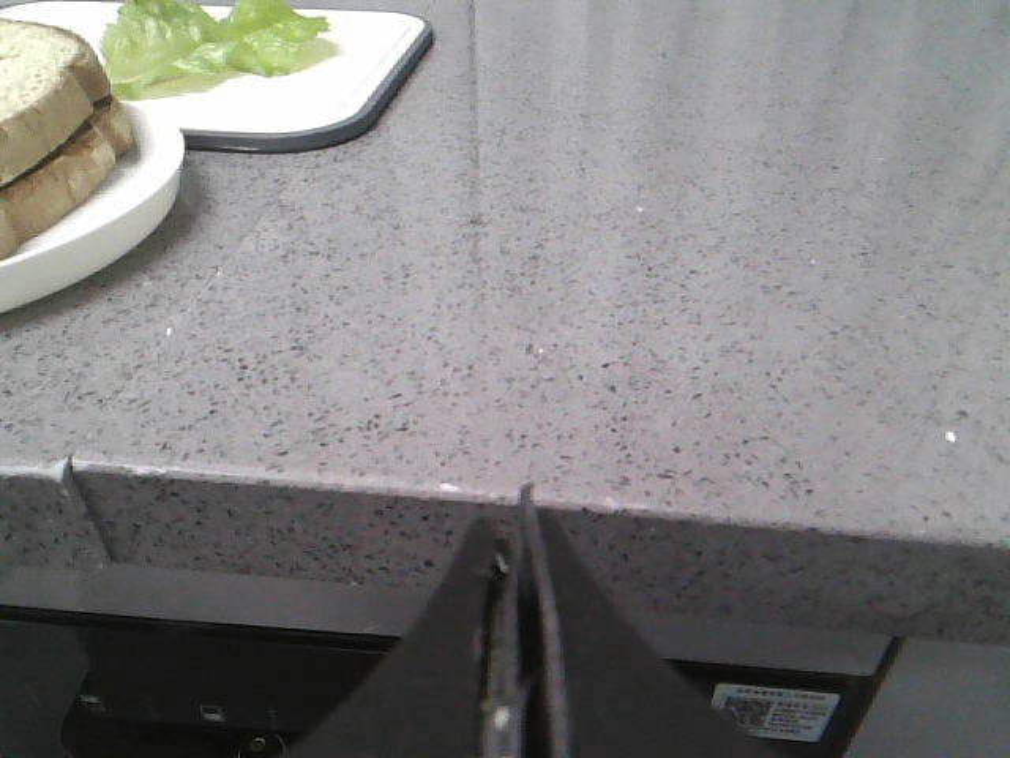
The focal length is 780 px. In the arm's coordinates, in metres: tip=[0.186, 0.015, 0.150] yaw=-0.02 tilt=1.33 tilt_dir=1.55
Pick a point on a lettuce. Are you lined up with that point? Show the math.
Lettuce: pixel (160, 40)
Where the gripper would land if it went straight down: (524, 740)
Error right in the image: about -0.182 m
Error up in the image: about 0.361 m
Image right, in the arm's axes = (cos(yaw), sin(yaw)) = (cos(-0.02), sin(-0.02)) = (1.000, -0.020)
Image up, in the arm's axes = (-sin(yaw), cos(yaw)) = (0.020, 1.000)
Move = error right * image right + error up * image up = -0.182 * (1.000, -0.020) + 0.361 * (0.020, 1.000) = (-0.175, 0.365) m
Target = tip + move = (0.186, 0.015) + (-0.175, 0.365) = (0.011, 0.380) m
Distance to move = sqrt((-0.175)^2 + 0.365^2) = 0.405 m
Lined up (within 0.02 m)? 0.405 >= 0.02, so no
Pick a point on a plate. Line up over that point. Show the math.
Plate: pixel (152, 165)
Where the gripper would land if it went straight down: (524, 740)
Error right in the image: about -0.143 m
Error up in the image: about 0.225 m
Image right, in the arm's axes = (cos(yaw), sin(yaw)) = (cos(-0.02), sin(-0.02)) = (1.000, -0.020)
Image up, in the arm's axes = (-sin(yaw), cos(yaw)) = (0.020, 1.000)
Move = error right * image right + error up * image up = -0.143 * (1.000, -0.020) + 0.225 * (0.020, 1.000) = (-0.138, 0.228) m
Target = tip + move = (0.186, 0.015) + (-0.138, 0.228) = (0.048, 0.243) m
Distance to move = sqrt((-0.138)^2 + 0.228^2) = 0.267 m
Lined up before moving (within 0.02 m)? 0.267 >= 0.02, so no
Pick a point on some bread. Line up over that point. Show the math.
Bread: pixel (65, 130)
Where the gripper would land if it went straight down: (524, 740)
Error right in the image: about -0.164 m
Error up in the image: about 0.212 m
Image right, in the arm's axes = (cos(yaw), sin(yaw)) = (cos(-0.02), sin(-0.02)) = (1.000, -0.020)
Image up, in the arm's axes = (-sin(yaw), cos(yaw)) = (0.020, 1.000)
Move = error right * image right + error up * image up = -0.164 * (1.000, -0.020) + 0.212 * (0.020, 1.000) = (-0.160, 0.215) m
Target = tip + move = (0.186, 0.015) + (-0.160, 0.215) = (0.026, 0.230) m
Distance to move = sqrt((-0.160)^2 + 0.215^2) = 0.268 m
Lined up before moving (within 0.02 m)? 0.268 >= 0.02, so no
